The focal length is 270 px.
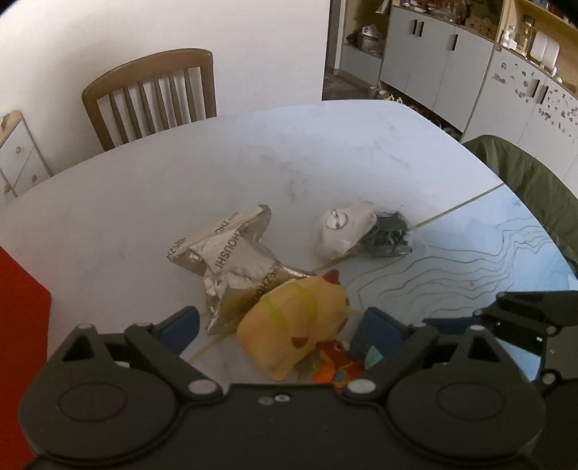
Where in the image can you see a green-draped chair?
(523, 180)

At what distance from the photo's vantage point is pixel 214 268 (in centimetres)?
17.9

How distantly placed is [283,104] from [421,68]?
4.610 ft

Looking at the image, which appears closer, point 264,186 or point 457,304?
point 457,304

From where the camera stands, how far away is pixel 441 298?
0.211m

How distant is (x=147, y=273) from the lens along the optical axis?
220 mm

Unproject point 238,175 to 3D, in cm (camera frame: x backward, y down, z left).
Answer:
(-29.5, -8.2, 5.0)

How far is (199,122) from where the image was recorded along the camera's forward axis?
1.201 feet

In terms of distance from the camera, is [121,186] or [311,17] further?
[311,17]

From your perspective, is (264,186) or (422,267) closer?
(422,267)

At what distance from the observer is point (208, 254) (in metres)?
0.184

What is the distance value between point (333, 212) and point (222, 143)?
19.5 centimetres

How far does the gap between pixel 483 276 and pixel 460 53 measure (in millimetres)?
1963

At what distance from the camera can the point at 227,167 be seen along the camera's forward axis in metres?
0.303

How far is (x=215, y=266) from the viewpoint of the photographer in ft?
0.588

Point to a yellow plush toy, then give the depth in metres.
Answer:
(292, 325), 0.148 metres

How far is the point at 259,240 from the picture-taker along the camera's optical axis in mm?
214

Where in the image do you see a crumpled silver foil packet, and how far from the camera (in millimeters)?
(234,260), 182 millimeters

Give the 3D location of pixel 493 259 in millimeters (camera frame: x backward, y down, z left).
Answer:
(-238, 13, -237)

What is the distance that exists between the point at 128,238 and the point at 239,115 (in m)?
0.252
